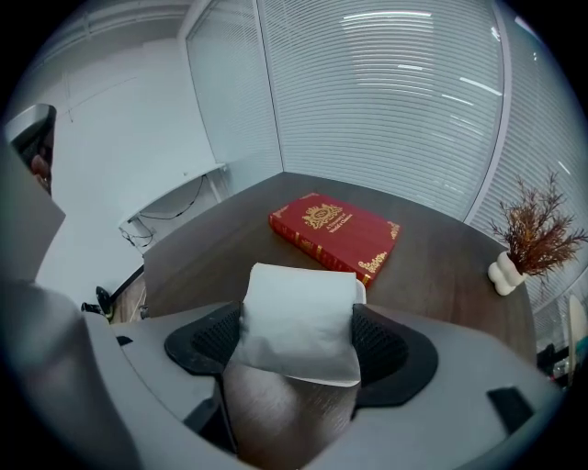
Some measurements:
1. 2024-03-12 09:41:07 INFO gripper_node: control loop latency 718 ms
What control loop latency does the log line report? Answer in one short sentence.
The reported control loop latency is 718 ms.
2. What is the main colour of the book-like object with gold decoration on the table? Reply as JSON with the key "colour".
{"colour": "red"}
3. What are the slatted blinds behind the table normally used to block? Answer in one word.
Light
4. Depth reading at the spot located at <299, 318> in cm?
Approximately 8.4 cm.
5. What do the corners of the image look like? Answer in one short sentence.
The corners are dark, with the view fading to black around a rounded edge.
